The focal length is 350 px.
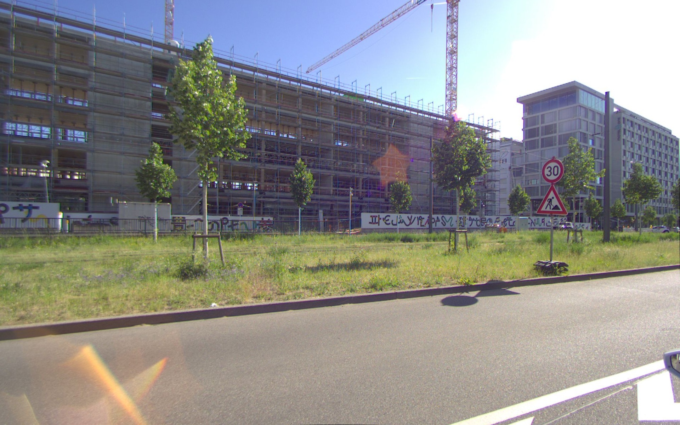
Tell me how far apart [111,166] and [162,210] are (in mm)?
8676

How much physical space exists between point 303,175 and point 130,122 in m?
24.5

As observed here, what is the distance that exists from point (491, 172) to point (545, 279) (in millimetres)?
71902

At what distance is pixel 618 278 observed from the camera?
8.67 meters

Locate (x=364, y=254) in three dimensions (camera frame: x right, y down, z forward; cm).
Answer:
(87, 151, 1408)

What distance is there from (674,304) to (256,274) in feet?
26.7

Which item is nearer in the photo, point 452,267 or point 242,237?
point 452,267

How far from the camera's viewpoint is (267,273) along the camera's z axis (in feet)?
26.0

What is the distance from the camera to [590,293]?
22.5ft

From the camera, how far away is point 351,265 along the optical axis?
10.2m

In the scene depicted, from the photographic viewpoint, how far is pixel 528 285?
7.59 meters

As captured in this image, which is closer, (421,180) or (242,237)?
(242,237)

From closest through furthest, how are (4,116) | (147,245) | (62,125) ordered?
(147,245) → (4,116) → (62,125)

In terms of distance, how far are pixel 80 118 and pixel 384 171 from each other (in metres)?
41.3

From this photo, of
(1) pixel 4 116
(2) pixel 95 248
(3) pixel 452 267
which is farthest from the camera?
(1) pixel 4 116

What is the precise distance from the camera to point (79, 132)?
35.7m

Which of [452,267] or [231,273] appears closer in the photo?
[231,273]

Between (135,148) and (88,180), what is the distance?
5.55m

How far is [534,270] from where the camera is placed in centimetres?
866

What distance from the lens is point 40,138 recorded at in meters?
34.3

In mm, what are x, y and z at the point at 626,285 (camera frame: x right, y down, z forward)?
(6396, 1535, 7850)

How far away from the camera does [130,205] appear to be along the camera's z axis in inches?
1310

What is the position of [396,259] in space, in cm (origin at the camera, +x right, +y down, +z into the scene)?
(177, 141, 1138)
